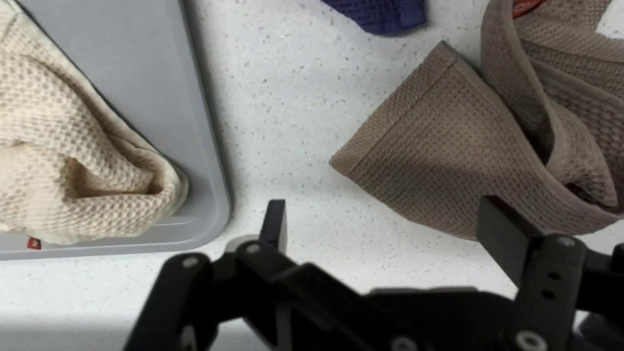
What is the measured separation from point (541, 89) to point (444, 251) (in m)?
0.217

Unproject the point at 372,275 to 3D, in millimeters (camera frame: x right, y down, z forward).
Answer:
(61, 109, 375)

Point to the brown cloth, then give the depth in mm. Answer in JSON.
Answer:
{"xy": [438, 160], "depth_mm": 254}

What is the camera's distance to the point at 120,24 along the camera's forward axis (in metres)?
0.226

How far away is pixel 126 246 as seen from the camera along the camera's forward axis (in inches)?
12.60

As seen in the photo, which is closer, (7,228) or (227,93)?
(227,93)

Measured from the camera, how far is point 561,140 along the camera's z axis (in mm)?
179

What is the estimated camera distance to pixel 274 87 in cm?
25.6

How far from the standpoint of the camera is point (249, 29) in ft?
0.767

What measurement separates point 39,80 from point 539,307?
28.2 centimetres

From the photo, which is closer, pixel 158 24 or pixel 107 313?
pixel 158 24

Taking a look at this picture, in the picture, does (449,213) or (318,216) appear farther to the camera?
(318,216)

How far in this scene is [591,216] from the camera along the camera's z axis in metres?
0.189

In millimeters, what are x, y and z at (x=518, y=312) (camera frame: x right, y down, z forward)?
(44, 31, 78)

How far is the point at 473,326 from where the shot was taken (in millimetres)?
82

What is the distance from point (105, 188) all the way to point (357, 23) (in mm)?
208

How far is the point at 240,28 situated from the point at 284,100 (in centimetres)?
5.7

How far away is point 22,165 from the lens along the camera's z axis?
0.229m
